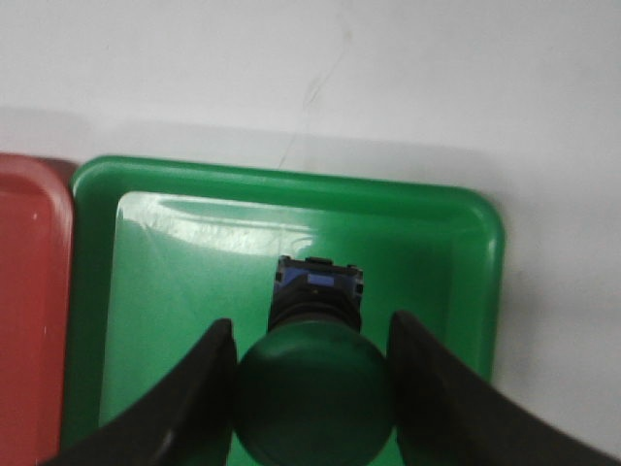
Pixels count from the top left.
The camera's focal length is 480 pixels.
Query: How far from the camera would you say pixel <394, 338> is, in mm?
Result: 105 mm
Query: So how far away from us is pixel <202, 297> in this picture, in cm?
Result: 30.4 cm
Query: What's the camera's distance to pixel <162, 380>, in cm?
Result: 8.6 cm
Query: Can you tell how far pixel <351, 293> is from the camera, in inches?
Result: 6.3 in
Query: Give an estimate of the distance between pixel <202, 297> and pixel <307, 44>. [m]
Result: 0.171 m
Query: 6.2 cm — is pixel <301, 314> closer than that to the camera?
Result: no
